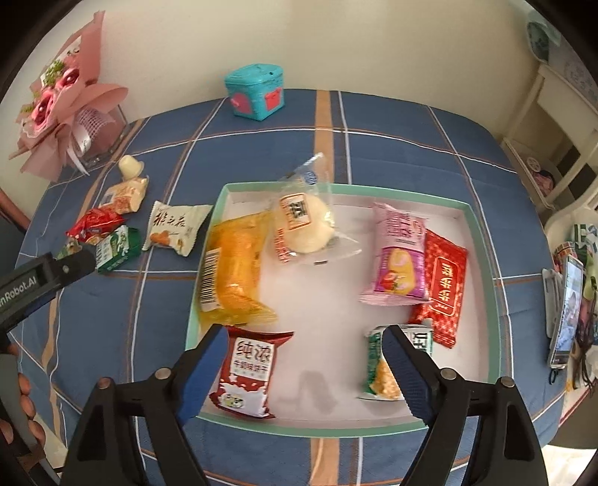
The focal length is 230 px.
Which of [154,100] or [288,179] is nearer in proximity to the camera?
[288,179]

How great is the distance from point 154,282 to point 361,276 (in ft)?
0.736

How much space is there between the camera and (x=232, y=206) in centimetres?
24.5

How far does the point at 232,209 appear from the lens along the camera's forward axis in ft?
0.799

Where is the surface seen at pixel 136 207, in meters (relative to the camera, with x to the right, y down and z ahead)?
(-0.222, -0.075, 0.241)

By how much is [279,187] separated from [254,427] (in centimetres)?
22.7

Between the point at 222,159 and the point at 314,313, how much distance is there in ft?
0.793

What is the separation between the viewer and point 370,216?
0.792ft

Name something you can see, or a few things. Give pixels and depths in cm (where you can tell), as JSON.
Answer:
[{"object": "phone", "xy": [564, 307]}, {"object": "yellow bag", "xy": [233, 269], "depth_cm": 17.2}, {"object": "dark red milk-biscuit packet", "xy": [248, 372], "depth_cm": 16.4}, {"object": "green-rimmed white tray", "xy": [482, 262], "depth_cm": 20.1}]

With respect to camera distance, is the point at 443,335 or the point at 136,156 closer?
the point at 443,335

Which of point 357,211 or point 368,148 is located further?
point 368,148

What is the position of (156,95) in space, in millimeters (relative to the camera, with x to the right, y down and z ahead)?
(-333, -380, 335)

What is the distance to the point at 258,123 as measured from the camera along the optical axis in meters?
0.322

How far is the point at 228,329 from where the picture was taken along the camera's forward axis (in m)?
0.174

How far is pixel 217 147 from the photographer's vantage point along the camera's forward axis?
298 millimetres

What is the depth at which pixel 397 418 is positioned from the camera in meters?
0.164

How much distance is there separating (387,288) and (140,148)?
0.478m

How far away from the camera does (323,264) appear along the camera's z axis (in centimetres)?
22.3
